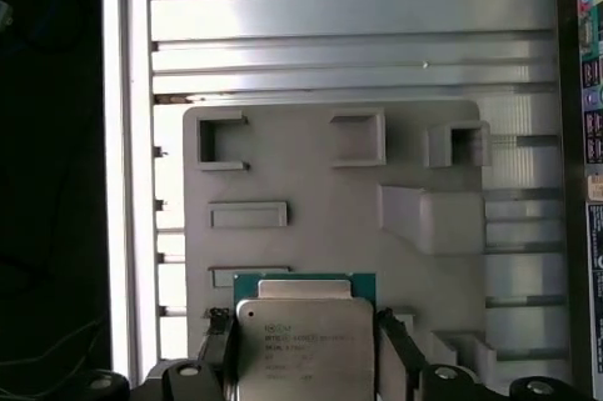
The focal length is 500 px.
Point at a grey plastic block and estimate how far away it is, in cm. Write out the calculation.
Pixel: (459, 143)
Endpoints: (427, 144), (491, 144)
Span in pixels = 491 - 427 = 64 px
Actual span ≈ 4.3 cm
Distance = focal length · actual span / span in pixels = 500 · 4.3 / 64 = 33.6 cm
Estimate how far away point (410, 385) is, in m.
0.12
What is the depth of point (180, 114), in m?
0.37
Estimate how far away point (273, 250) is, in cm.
36.1
